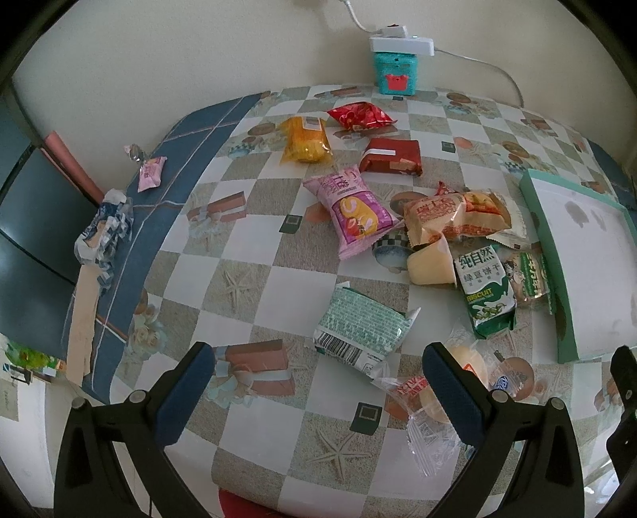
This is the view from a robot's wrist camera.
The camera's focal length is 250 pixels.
Pixel (196, 265) sits 258 millimetres from the camera.
The green biscuit packet at (484, 289) sits 156 millimetres from the camera.
The dark red packet at (392, 157) sits 240 millimetres from the camera.
The pale green packet at (360, 329) sits 167 millimetres from the camera.
The orange packet at (307, 140) sits 261 millimetres from the camera.
Pixel (262, 405) sits 178 millimetres from the camera.
The small pink sachet at (151, 175) lies at roughly 346 millimetres from the camera.
Between the teal box at (396, 72) and the pink packet at (352, 209), the greater distance from the camera belongs to the teal box.
